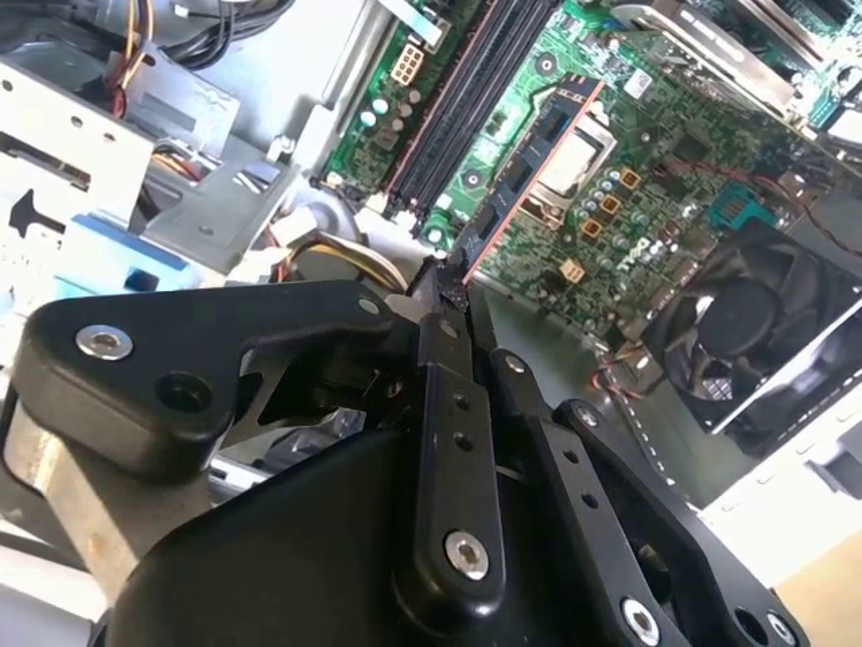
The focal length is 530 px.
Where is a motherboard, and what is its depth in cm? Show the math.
Location: (641, 188)
Opposite edges: (329, 167), (826, 177)
Span in the image = √((826 − 329)² + (177 − 167)²) = 497 px
True span ≈ 28.4 cm
Distance from the camera = focal length × true span ÷ span in the image = 530 × 28.4 ÷ 497 = 30.3 cm
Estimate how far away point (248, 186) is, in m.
0.27
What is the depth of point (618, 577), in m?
0.07
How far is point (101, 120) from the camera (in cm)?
17.0
